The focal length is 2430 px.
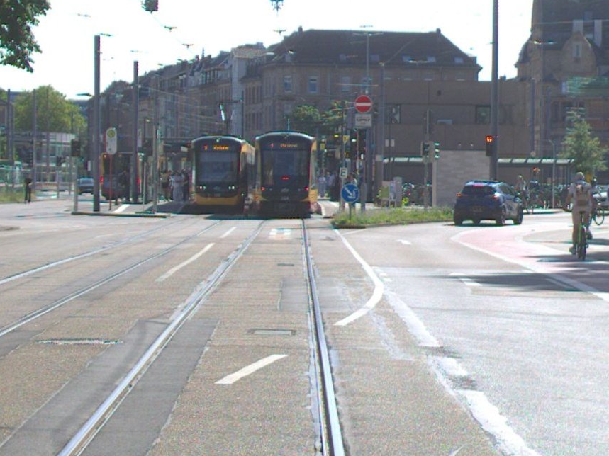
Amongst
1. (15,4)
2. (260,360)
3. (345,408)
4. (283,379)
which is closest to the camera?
(345,408)

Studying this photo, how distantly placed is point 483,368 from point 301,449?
612cm

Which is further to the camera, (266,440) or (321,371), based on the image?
(321,371)

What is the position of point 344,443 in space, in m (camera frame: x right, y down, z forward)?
(0.24, 1.28, 14.54)

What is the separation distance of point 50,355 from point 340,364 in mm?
2435

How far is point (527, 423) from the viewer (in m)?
15.5

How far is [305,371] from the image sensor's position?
19019 mm

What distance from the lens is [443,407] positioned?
16323mm

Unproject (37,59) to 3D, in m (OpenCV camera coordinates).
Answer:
(-7.29, -4.58, 66.67)

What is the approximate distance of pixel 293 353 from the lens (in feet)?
68.7

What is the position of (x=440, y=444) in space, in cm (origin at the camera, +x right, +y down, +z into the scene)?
(79, 125, 1409)

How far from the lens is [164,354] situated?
20829mm

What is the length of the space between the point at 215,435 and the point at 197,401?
7.01ft

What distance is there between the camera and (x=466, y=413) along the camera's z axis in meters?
15.9

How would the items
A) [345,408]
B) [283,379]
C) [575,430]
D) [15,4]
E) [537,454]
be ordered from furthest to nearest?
[15,4] → [283,379] → [345,408] → [575,430] → [537,454]

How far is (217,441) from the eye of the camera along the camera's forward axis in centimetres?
1411

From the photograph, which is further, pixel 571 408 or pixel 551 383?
pixel 551 383

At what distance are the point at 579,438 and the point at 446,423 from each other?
0.94 metres

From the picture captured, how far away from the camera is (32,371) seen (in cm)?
1878

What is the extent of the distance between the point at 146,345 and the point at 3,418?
6.34 m

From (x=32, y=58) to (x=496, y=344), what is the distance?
149 feet

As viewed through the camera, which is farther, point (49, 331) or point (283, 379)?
point (49, 331)

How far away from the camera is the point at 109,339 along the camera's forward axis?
73.5 feet
